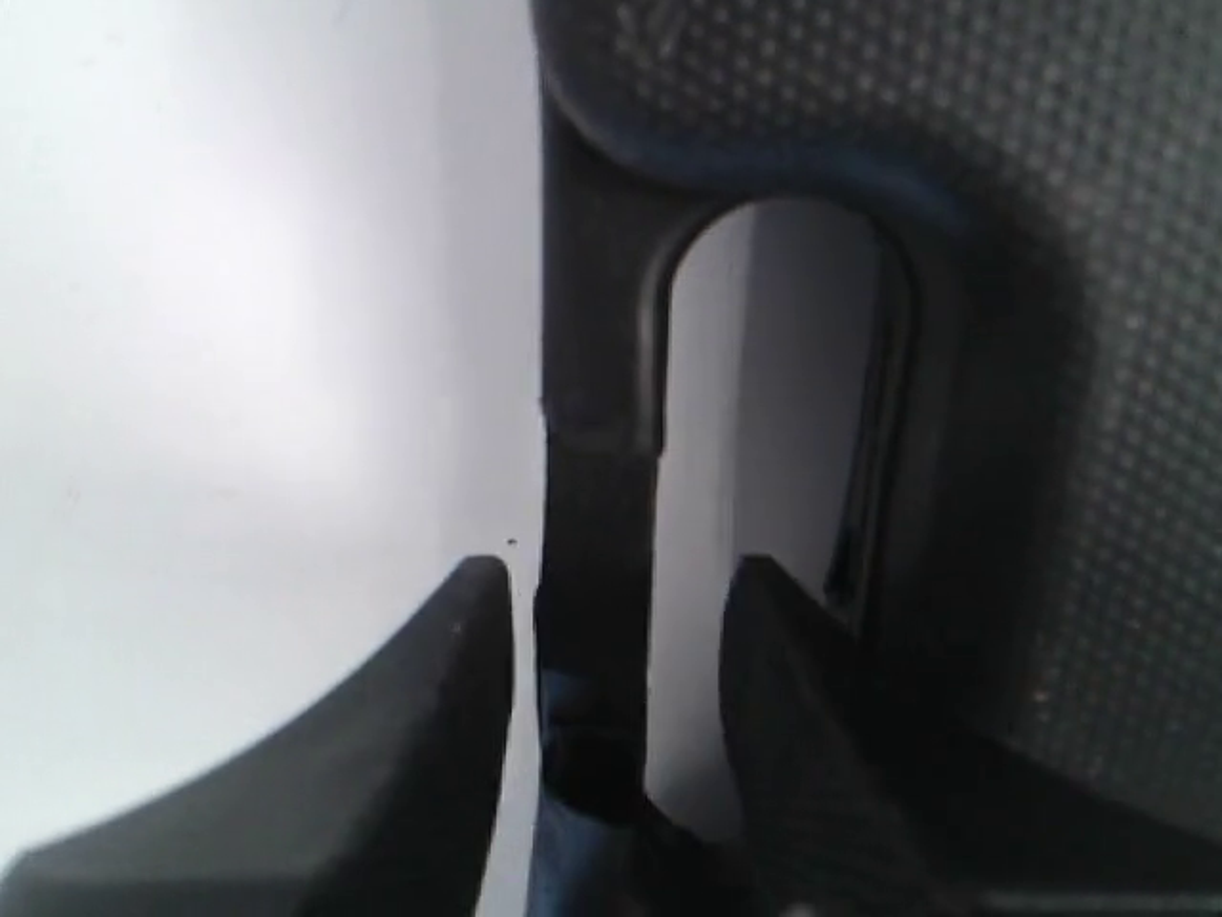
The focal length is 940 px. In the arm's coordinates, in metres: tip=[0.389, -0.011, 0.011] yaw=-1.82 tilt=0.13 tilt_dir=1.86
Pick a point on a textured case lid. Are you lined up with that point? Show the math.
Textured case lid: at (1072, 285)
Where the gripper would land: (641, 523)
Error right in the image ≈ 0.037 m
Error up in the image ≈ 0.056 m
Image right, in the arm's axes = (cos(yaw), sin(yaw)) = (cos(-1.82), sin(-1.82)) = (-0.247, -0.969)
Image up, in the arm's axes = (-sin(yaw), cos(yaw)) = (0.969, -0.247)
Move = error right × image right + error up × image up = 0.037 × (-0.247, -0.969) + 0.056 × (0.969, -0.247) = (0.045, -0.050) m
Goal = tip + move = (0.389, -0.011) + (0.045, -0.050) = (0.434, -0.061) m
Length of the move = √(0.045² + (-0.050)²) = 0.067 m
Lined up (within 0.02 m)? 0.067 ≥ 0.02, so no
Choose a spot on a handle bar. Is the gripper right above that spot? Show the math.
Handle bar: at (594, 383)
Where the gripper would land: (641, 523)
Error right in the image ≈ -0.003 m
Error up in the image ≈ 0.040 m
Image right, in the arm's axes = (cos(yaw), sin(yaw)) = (cos(-1.82), sin(-1.82)) = (-0.247, -0.969)
Image up, in the arm's axes = (-sin(yaw), cos(yaw)) = (0.969, -0.247)
Move = error right × image right + error up × image up = -0.003 × (-0.247, -0.969) + 0.040 × (0.969, -0.247) = (0.040, -0.007) m
Goal = tip + move = (0.389, -0.011) + (0.040, -0.007) = (0.429, -0.018) m
Length of the move = √(0.040² + (-0.007)²) = 0.041 m
Lined up (within 0.02 m)? 0.041 ≥ 0.02, so no
